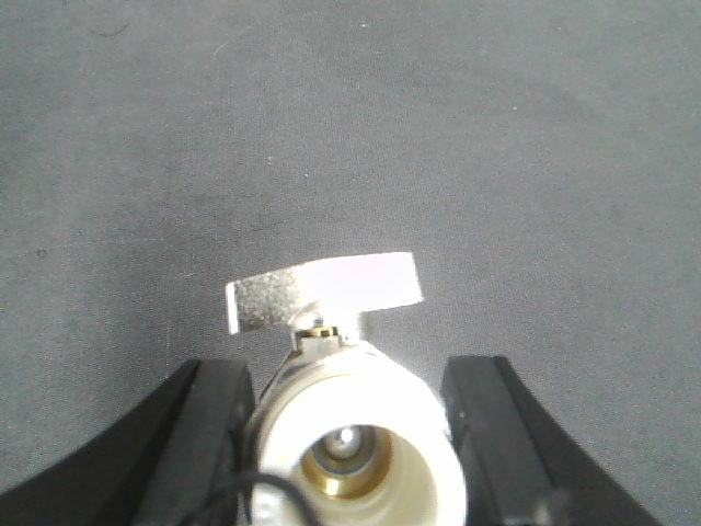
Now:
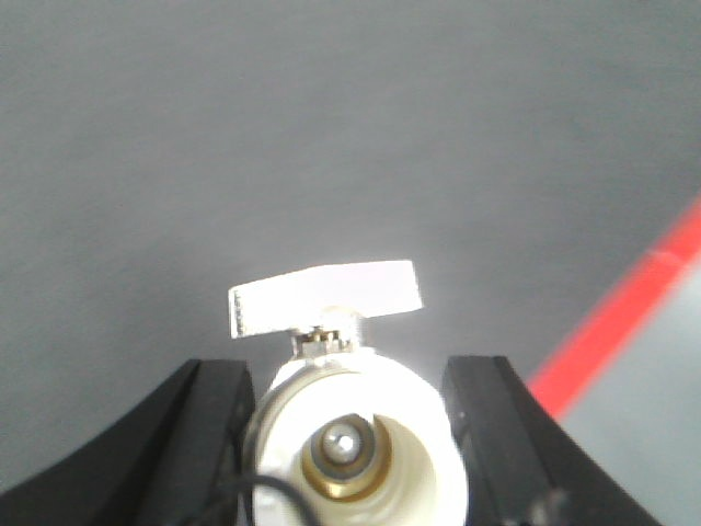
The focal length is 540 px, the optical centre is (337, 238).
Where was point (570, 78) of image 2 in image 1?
[541, 117]
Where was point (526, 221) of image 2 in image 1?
[503, 271]
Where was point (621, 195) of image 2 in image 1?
[598, 238]
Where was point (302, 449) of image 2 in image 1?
moved
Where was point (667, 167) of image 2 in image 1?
[643, 206]
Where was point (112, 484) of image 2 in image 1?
on the gripper
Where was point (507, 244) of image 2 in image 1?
[485, 297]
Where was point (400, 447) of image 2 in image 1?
moved
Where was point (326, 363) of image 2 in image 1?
moved
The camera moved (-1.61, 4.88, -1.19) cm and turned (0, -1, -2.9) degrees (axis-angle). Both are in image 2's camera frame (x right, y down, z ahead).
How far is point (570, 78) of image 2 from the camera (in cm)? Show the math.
In image 1: (541, 117)
Lens distortion: small
Without the rotation = (541, 117) rotated by (0, 1, 2.9) degrees = (558, 127)
Disparity in y = 127 - 78 = 49 px
Pixels from centre = 127 - 238 = -111 px
Depth = (focal length × move down - pixels from centre × move ahead) / disparity = (540 × 4.88 - (-111) × (-1.19)) / 49 = (2635.2 - 132.09) / 49 = 2503.11 / 49 = 51.1 cm
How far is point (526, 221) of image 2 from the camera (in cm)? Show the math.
In image 1: (503, 271)
Lens distortion: small
Without the rotation = (503, 271) rotated by (0, 1, 2.9) degrees = (511, 280)
Disparity in y = 280 - 221 = 59 px
Pixels from centre = 280 - 238 = 42 px
Depth = (focal length × move down - pixels from centre × move ahead) / disparity = (540 × 4.88 - 42 × (-1.19)) / 59 = (2635.2 - (-49.98)) / 59 = 2685.18 / 59 = 45.5 cm
